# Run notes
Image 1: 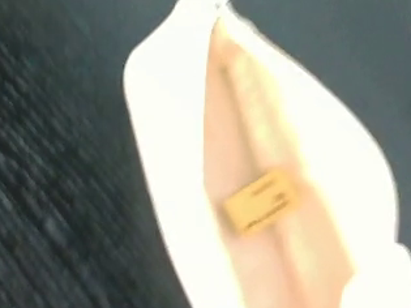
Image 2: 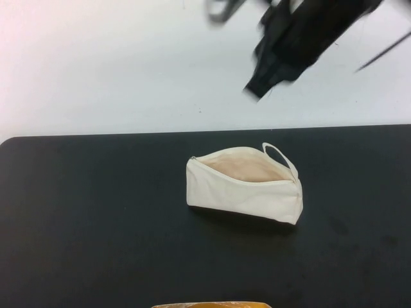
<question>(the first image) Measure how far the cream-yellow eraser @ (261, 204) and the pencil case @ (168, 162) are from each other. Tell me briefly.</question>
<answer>Around 72 millimeters, point to point.</answer>
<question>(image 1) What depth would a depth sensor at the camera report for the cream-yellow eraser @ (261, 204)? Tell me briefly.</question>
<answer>The camera is 401 millimeters from the cream-yellow eraser @ (261, 204).</answer>
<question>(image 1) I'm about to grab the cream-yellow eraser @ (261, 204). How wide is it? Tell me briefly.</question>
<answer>I'd say 23 millimeters.</answer>
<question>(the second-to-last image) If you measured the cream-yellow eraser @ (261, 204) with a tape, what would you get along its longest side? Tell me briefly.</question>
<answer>It's 39 millimeters long.</answer>
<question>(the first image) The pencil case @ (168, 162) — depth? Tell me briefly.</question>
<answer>It's about 348 millimeters away.</answer>
